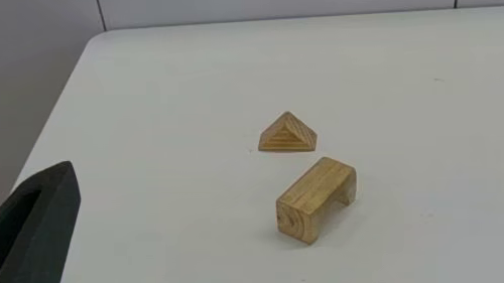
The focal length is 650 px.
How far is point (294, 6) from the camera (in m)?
0.726
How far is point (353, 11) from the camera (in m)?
0.729
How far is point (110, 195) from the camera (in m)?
0.510
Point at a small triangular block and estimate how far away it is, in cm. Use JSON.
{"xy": [286, 137], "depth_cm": 53.8}
